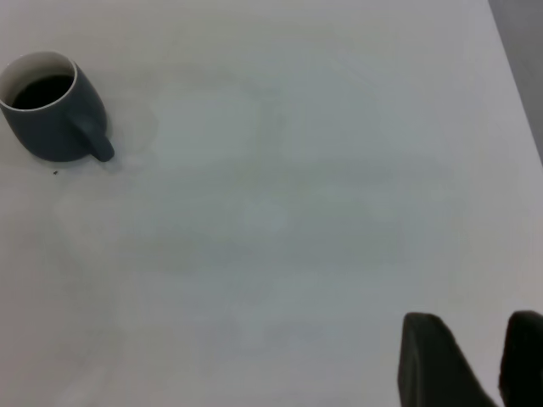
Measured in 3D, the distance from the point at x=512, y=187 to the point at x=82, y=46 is 53 centimeters.
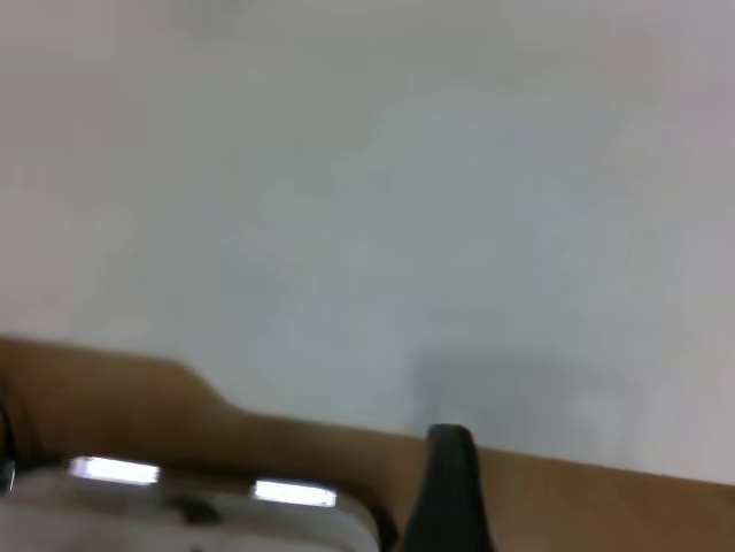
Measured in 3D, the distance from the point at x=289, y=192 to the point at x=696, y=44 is 29 centimeters.
